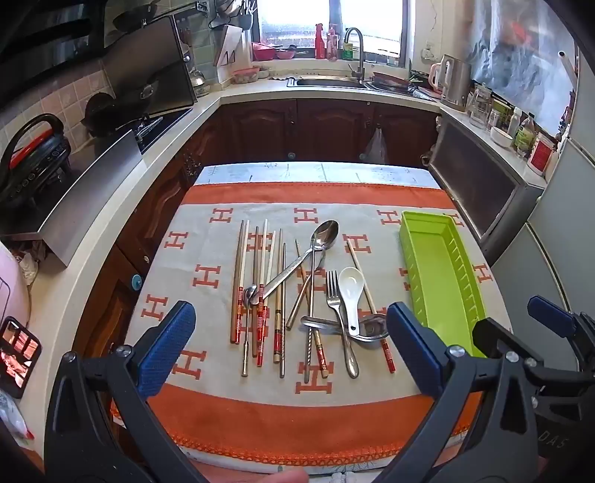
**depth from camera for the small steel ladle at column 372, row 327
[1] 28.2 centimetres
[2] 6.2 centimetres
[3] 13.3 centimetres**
[1] 28.2 centimetres

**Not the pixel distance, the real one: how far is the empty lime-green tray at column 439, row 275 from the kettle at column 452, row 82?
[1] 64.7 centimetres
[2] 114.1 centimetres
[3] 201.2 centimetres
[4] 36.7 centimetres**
[2] 114.1 centimetres

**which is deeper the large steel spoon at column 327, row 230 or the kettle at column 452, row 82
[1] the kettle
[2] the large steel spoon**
[1] the kettle

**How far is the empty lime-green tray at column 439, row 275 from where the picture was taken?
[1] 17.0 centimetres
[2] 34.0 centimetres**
[2] 34.0 centimetres

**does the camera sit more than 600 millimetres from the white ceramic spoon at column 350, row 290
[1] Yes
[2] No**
[2] No

